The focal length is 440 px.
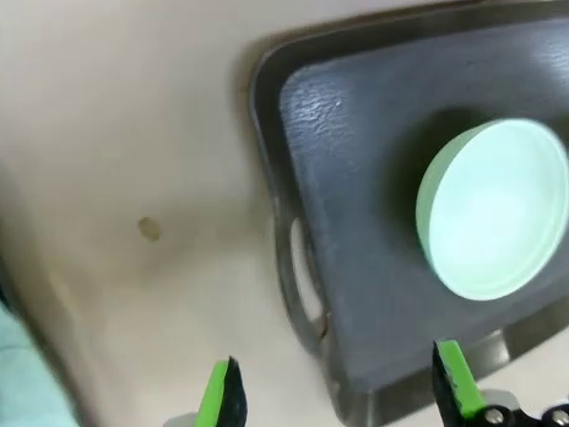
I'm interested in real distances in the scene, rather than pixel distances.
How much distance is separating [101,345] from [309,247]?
0.151m

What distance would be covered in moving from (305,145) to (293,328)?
129 millimetres

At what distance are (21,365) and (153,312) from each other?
0.335 feet

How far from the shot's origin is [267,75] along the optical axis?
240 mm

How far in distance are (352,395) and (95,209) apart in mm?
233

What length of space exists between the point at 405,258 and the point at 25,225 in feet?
0.802

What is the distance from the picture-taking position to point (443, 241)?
27.5 centimetres

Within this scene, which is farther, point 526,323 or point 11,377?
point 526,323

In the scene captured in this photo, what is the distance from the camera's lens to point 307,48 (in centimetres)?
24.0

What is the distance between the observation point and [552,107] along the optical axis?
29.6 cm

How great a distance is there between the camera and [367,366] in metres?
0.325

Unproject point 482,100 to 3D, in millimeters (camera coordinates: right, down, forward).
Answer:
(137, -79, 282)

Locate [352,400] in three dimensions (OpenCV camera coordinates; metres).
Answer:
(0.052, 0.147, 0.325)

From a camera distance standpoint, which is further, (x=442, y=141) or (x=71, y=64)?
(x=442, y=141)

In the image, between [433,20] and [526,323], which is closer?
[433,20]

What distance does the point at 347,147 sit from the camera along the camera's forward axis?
0.885ft

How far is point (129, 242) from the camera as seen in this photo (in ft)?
0.820

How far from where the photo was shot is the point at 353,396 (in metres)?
0.326

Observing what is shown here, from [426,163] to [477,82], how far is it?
0.069 metres

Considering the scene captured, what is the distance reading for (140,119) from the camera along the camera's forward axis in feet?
0.753

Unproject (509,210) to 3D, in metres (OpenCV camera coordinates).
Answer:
(0.154, -0.002, 0.278)
